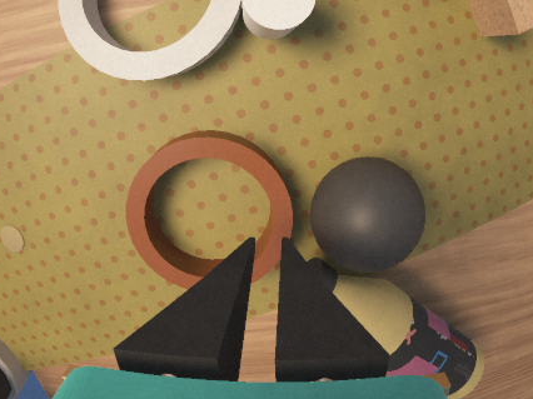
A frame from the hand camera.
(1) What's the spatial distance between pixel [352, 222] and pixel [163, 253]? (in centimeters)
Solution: About 12 cm
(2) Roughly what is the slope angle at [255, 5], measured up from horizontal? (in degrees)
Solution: About 0 degrees
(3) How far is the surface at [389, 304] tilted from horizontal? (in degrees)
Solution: About 57 degrees
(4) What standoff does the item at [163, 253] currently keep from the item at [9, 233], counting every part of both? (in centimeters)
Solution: About 10 cm
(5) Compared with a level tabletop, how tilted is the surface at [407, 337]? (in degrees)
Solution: About 26 degrees
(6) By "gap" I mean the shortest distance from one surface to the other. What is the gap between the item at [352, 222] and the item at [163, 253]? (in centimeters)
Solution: About 1 cm
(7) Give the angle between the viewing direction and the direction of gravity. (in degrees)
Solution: About 20 degrees
